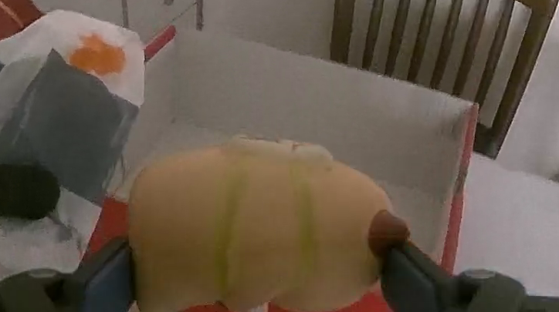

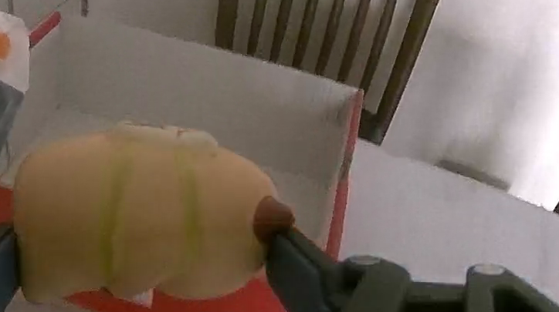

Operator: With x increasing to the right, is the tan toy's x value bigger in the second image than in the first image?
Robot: no
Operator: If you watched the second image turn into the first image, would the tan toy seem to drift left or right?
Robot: right
